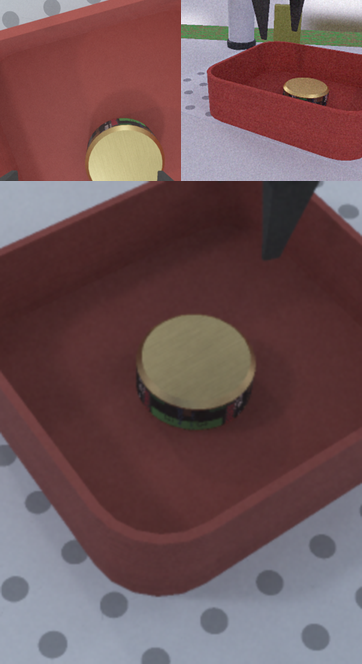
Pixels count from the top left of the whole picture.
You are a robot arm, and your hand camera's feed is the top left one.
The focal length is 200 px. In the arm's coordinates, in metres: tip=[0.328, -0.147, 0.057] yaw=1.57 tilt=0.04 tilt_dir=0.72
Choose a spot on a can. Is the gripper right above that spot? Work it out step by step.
Can: pixel (123, 158)
Where the gripper would land: (95, 117)
Gap right in the image ≈ 0.030 m
Gap up in the image ≈ -0.035 m
Image right, in the arm's axes = (cos(yaw), sin(yaw)) = (cos(1.57), sin(1.57)) = (0.001, 1.000)
Image up, in the arm's axes = (-sin(yaw), cos(yaw)) = (-1.000, 0.001)
Move = gap right × image right + gap up × image up = 0.030 × (0.001, 1.000) + (-0.035) × (-1.000, 0.001) = (0.035, 0.030) m
New position = tip + move = (0.328, -0.147) + (0.035, 0.030) = (0.363, -0.117) m
Length of the move = √(0.035² + 0.030²) = 0.046 m
Lined up (within 0.02 m)? 0.046 ≥ 0.02, so no
